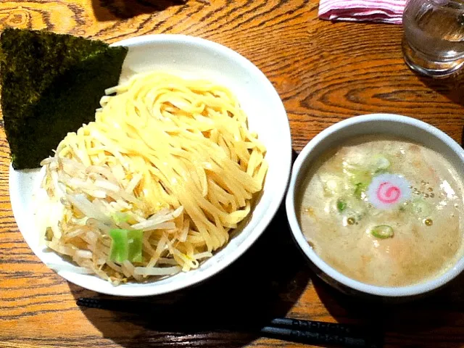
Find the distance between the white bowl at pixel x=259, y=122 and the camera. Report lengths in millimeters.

That's 586 mm.

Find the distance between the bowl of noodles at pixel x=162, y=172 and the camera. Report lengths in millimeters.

That's 549 mm.

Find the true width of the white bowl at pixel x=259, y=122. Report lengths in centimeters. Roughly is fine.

It measures about 22 cm.

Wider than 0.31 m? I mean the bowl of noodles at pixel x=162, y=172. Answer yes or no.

no

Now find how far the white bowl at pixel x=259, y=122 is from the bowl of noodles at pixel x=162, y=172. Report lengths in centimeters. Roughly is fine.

Estimated: 9 cm.

